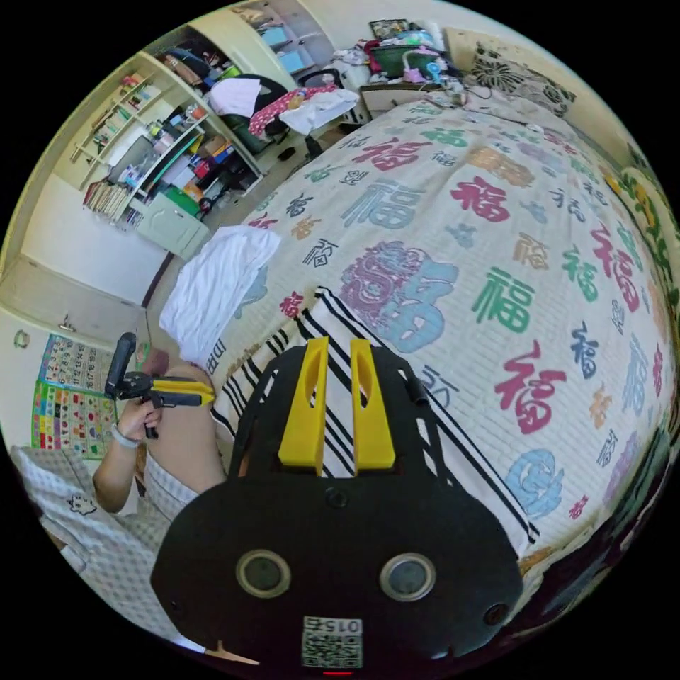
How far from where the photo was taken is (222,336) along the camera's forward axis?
0.441 m

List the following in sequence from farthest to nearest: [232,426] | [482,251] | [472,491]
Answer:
1. [232,426]
2. [482,251]
3. [472,491]

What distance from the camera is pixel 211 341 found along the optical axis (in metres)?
0.442

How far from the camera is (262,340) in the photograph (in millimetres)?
396

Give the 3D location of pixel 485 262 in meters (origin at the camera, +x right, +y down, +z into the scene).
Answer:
(0.256, -0.144, 0.271)

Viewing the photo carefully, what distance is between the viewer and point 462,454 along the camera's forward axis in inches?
9.00

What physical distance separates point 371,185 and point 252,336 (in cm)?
46.2

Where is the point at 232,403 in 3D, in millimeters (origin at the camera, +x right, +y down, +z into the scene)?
(-234, 127, 393)

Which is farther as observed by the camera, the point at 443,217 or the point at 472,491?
the point at 443,217

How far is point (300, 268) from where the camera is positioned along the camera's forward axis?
0.401 metres

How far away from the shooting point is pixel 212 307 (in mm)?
437

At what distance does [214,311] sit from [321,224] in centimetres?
33.6

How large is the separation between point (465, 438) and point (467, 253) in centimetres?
30.3

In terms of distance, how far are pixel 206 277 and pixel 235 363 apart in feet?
0.798

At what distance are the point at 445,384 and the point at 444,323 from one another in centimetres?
9.2

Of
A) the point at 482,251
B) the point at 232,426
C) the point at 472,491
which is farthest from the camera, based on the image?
the point at 232,426

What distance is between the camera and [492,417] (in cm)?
22.4

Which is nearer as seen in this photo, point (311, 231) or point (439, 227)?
point (439, 227)

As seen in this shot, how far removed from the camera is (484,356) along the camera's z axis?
24.7cm

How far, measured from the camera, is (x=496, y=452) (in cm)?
20.9

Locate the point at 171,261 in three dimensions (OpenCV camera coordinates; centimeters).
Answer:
(-221.9, -112.8, 194.5)

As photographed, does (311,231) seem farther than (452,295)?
Yes

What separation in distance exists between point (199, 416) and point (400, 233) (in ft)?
1.995
